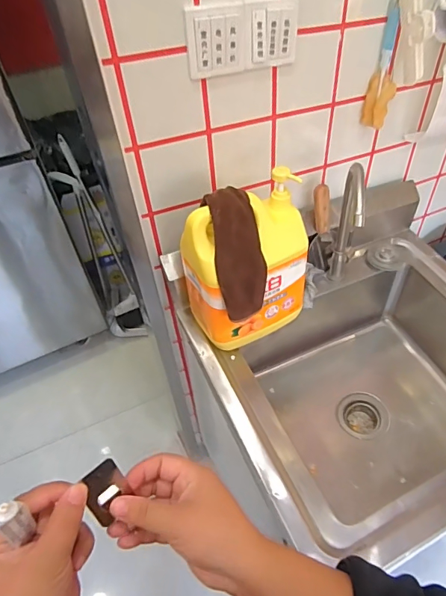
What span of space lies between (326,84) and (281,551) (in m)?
0.704

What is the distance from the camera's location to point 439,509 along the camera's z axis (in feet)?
1.867

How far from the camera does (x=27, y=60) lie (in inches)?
62.26

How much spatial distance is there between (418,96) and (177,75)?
494 mm

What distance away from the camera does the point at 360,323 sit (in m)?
1.034

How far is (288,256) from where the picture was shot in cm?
68.9

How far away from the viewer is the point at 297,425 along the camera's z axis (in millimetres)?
932

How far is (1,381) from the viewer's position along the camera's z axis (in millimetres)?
1679

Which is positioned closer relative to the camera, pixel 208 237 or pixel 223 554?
pixel 223 554

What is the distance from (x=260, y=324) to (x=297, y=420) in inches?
12.34

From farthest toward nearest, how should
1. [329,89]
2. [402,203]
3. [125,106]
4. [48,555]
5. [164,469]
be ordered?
[402,203], [329,89], [125,106], [164,469], [48,555]

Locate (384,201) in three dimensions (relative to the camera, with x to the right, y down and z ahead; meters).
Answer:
(0.361, -0.211, 0.920)

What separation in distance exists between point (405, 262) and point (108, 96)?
67.5cm

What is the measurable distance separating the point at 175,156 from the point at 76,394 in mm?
1210

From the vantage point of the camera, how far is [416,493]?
598mm

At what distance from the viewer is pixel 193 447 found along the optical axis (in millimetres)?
1357

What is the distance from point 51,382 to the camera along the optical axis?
1688 mm

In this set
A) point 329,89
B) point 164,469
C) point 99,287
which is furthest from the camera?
point 99,287

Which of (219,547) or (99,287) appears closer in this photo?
(219,547)

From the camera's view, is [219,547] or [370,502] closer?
[219,547]

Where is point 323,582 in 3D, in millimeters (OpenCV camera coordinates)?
(76, 215, 302)

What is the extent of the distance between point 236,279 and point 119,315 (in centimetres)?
118.2

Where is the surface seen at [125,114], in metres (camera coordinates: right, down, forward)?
(-0.132, -0.256, 0.639)
